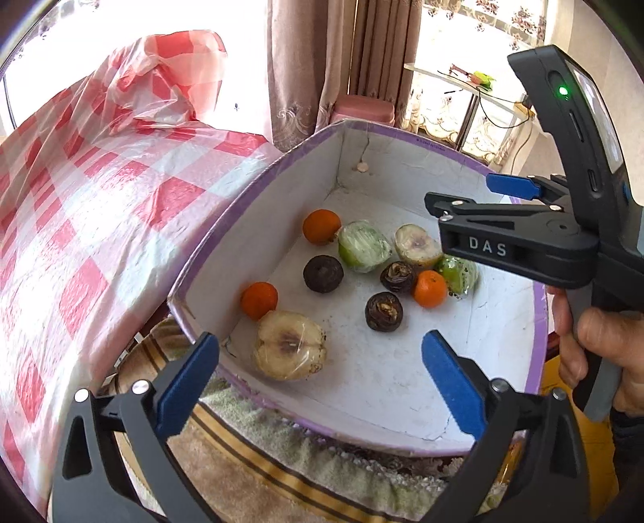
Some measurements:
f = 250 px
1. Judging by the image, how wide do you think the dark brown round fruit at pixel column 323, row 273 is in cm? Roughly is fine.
About 4 centimeters.
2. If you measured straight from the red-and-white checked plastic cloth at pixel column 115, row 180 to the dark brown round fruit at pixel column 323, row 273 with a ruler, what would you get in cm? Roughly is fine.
About 27 centimeters.
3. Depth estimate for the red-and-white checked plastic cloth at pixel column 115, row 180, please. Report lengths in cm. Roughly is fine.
About 20 centimeters.
